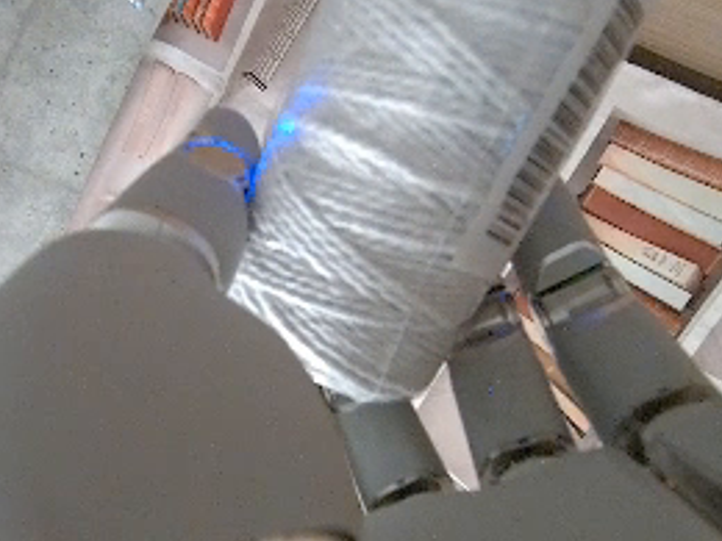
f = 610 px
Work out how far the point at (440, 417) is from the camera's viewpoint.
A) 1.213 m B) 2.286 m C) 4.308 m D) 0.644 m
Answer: D
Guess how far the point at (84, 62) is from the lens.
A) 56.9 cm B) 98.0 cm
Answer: B
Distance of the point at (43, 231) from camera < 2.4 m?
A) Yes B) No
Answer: A
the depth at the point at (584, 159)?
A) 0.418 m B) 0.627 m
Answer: B
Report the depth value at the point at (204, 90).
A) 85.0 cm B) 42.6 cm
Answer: A
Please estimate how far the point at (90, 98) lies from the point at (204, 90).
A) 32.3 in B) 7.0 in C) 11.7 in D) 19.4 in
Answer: C
